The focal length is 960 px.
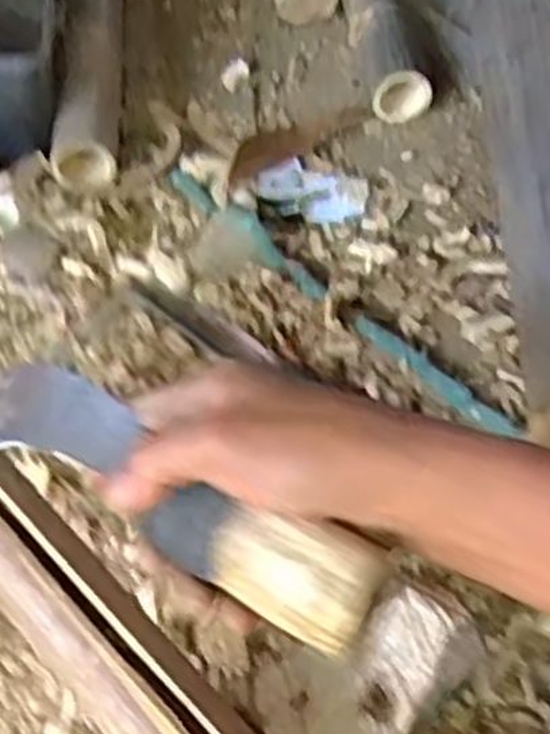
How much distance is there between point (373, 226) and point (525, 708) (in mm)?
385

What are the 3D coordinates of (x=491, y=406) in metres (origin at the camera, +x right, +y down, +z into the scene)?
(0.150, 0.027, 0.676)

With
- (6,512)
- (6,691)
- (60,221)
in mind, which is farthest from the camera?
(60,221)

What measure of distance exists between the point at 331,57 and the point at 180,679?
0.624m

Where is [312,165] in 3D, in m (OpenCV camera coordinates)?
(0.032, -0.172, 0.818)

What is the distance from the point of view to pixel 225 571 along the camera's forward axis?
0.371 m

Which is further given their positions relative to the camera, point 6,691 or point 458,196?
point 458,196

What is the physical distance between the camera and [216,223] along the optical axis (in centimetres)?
77.8

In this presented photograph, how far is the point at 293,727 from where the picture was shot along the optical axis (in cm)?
50.6

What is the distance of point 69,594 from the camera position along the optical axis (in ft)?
1.619

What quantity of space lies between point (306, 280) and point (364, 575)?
42.6 centimetres

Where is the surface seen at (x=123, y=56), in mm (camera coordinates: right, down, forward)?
(-139, -286, 874)

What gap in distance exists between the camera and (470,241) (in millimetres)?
766

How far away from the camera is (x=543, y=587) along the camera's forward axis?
1.148 feet

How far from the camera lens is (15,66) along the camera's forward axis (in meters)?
0.723

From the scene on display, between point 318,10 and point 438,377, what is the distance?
0.415 metres

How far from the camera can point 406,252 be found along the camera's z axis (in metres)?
0.761

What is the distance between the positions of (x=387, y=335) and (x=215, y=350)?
0.411 feet

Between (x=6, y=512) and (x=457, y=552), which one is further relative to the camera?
(x=6, y=512)

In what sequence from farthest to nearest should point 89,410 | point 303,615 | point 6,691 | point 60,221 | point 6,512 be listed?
point 60,221 > point 6,691 > point 6,512 > point 89,410 > point 303,615

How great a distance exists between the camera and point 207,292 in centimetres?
72.7

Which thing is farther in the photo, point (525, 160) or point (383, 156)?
point (383, 156)

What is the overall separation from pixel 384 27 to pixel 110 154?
0.874ft
